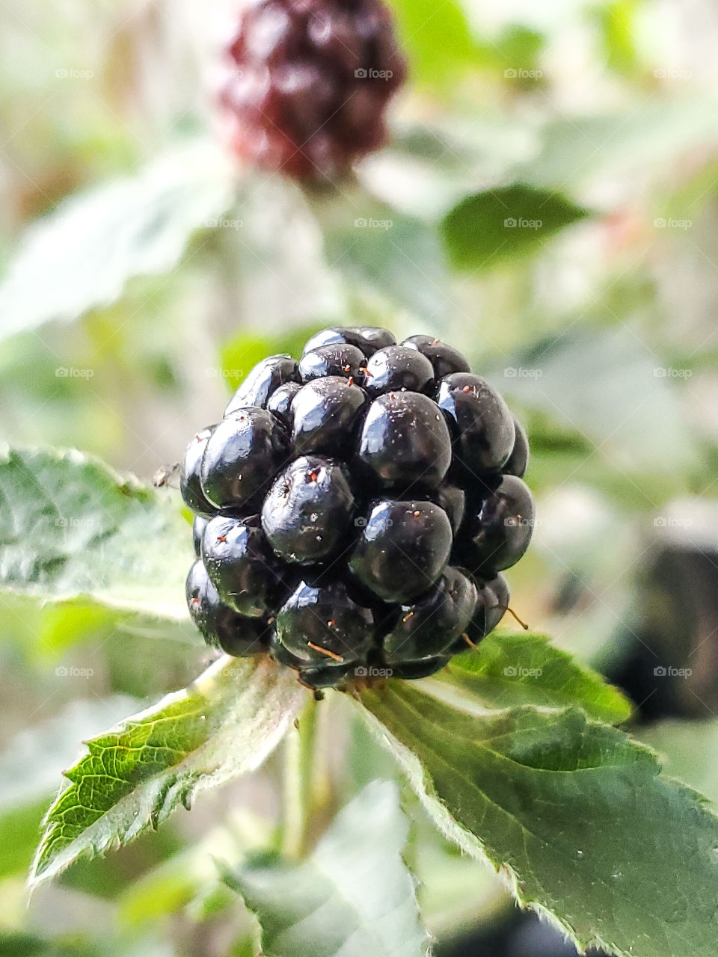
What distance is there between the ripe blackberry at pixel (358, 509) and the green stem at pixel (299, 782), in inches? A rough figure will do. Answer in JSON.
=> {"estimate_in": 1}
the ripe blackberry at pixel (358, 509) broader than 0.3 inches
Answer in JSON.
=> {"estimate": true}
